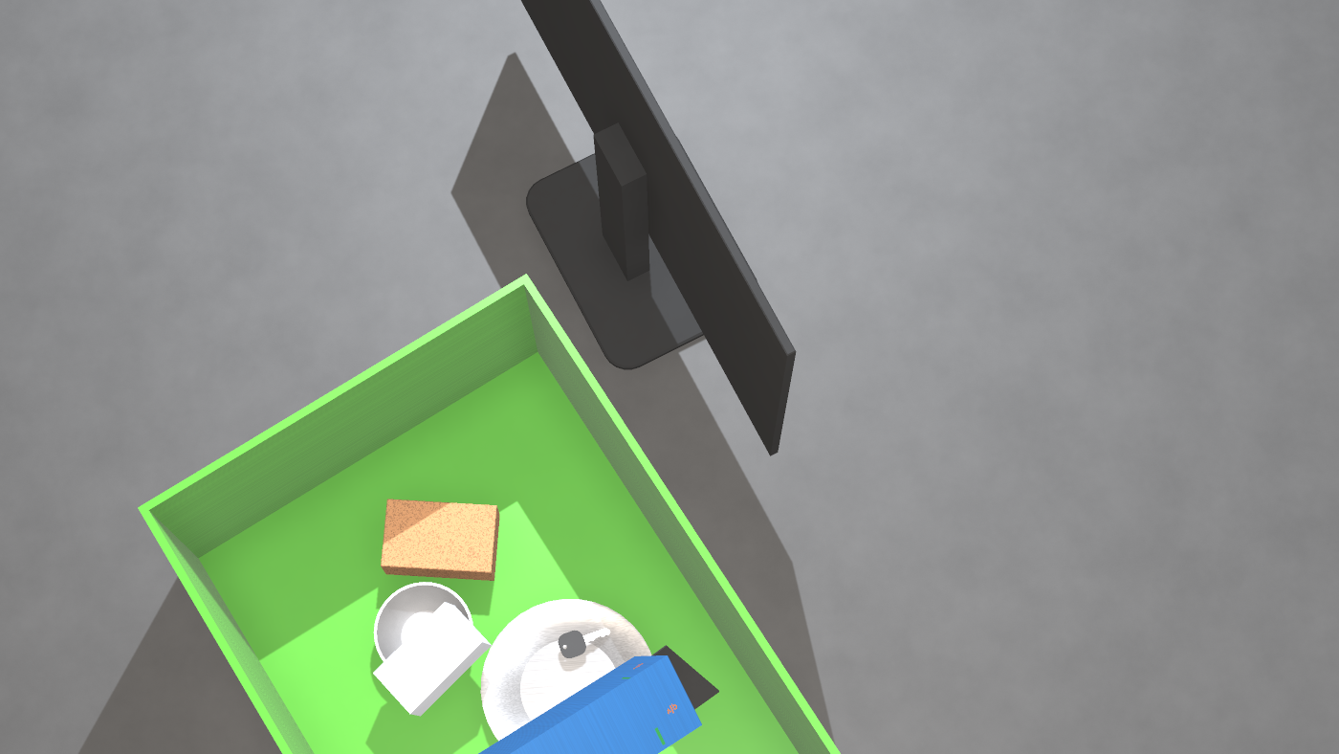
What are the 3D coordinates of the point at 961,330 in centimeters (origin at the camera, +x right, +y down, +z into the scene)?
(29.1, -4.6, 227.8)

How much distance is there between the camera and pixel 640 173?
2025mm

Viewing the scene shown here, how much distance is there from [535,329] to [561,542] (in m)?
0.209

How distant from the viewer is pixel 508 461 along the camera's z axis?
223.9 cm

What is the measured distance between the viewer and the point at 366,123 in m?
2.339

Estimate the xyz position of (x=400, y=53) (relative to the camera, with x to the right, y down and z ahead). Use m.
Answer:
(-0.277, -0.334, 2.360)

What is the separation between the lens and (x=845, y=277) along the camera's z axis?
2.293m

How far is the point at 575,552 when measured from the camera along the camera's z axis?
2215 millimetres

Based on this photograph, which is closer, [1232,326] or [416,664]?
[416,664]

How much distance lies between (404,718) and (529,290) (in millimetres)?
435

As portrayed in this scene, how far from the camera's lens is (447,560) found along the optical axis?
216.9 centimetres

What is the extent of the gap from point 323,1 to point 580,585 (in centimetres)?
67.1

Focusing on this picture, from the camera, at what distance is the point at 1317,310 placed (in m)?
2.282

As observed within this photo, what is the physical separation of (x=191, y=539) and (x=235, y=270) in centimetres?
29.8

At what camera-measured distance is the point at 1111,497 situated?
2.231 metres
